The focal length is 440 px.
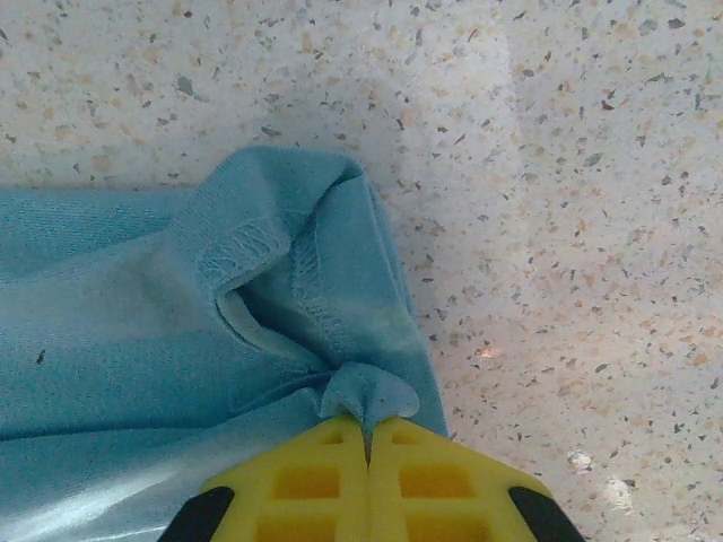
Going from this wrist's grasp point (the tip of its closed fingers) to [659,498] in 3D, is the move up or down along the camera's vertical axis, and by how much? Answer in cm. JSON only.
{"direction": "down", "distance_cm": 3.7}

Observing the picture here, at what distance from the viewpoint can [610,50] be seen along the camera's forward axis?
102 mm

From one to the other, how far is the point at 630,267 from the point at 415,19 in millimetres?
84

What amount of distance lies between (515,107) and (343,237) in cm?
5.1

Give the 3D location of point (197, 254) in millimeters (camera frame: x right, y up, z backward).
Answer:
(-37, 5, -98)

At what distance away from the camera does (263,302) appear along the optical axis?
0.357ft

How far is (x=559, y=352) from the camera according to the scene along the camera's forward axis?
0.405ft

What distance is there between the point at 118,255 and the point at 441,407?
0.290ft

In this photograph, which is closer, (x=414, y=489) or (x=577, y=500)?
(x=414, y=489)

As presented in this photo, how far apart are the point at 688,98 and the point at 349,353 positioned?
10.3 centimetres

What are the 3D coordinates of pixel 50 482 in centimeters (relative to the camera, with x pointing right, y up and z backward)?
(-7.8, -5.1, -10.9)

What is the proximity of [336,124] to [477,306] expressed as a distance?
0.06 m

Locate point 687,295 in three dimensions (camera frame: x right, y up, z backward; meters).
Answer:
(0.089, -0.005, -0.121)

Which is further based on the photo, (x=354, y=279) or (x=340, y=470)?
(x=354, y=279)

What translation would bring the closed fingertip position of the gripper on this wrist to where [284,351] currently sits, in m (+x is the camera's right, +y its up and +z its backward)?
(-0.021, 0.016, -0.018)

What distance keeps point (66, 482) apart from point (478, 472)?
0.10 meters

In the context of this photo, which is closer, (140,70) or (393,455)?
(393,455)

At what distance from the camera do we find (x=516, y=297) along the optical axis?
11.8 cm

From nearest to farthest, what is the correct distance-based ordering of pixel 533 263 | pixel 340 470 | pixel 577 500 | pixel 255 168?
pixel 340 470, pixel 255 168, pixel 533 263, pixel 577 500

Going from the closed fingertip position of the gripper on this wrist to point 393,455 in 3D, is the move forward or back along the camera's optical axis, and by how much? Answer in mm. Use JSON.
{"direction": "back", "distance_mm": 21}

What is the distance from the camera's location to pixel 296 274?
0.10 metres

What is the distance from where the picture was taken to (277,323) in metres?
0.11

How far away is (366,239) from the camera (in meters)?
0.10

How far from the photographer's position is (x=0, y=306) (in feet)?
0.34

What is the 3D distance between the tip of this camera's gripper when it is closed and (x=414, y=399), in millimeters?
14

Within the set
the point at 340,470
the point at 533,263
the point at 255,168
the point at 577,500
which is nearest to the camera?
the point at 340,470

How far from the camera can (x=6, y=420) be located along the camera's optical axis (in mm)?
113
